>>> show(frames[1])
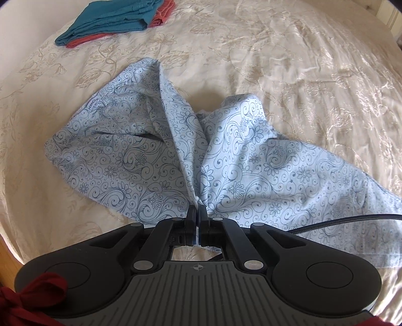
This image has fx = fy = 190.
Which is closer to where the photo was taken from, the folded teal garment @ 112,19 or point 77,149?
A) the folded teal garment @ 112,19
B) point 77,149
B)
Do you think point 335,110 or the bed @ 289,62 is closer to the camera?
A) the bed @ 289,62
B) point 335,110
B)
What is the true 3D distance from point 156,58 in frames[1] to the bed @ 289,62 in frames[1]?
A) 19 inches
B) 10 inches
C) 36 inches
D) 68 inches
B)
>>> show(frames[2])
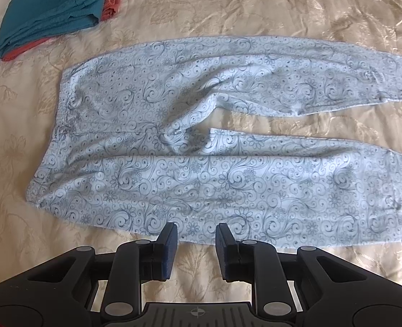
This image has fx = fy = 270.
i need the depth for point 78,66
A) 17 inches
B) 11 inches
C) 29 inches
A)
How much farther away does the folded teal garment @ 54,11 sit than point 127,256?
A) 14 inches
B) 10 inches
A)
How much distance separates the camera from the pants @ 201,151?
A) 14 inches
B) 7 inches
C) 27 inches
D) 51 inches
A)
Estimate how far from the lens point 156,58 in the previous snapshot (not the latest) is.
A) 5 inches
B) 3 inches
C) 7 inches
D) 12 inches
D)
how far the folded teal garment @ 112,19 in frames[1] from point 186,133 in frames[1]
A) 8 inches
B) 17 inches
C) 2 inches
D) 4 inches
B)
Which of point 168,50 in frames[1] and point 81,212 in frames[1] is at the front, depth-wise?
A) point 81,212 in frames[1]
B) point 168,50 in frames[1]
A)
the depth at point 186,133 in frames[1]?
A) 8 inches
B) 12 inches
A)
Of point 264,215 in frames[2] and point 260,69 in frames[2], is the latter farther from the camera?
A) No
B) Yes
B)
